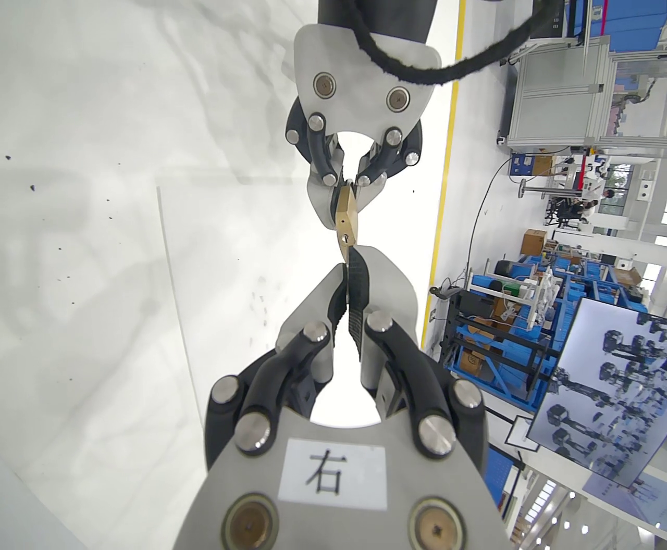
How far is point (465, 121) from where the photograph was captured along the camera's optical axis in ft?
6.711

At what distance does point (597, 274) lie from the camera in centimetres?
491.1

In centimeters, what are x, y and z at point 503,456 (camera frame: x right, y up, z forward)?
(188.3, -229.0, 269.8)

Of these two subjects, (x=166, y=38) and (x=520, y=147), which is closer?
(x=166, y=38)

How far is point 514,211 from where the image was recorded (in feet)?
13.012

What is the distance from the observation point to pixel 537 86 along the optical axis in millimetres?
2351

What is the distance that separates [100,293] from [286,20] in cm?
27.2

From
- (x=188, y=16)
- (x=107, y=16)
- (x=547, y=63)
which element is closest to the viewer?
(x=107, y=16)

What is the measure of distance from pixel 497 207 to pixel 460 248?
1126mm

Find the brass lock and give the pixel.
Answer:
[346, 222]

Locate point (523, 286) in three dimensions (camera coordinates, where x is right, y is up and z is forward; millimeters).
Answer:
(2431, -341, 3232)

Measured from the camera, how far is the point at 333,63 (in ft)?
0.365

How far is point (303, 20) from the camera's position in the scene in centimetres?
21.4

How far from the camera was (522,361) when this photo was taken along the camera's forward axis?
7.775ft

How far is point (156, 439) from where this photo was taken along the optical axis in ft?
0.710

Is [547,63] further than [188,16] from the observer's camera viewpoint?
Yes

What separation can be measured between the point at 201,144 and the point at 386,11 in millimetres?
158

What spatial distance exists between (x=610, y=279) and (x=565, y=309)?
102.00 inches
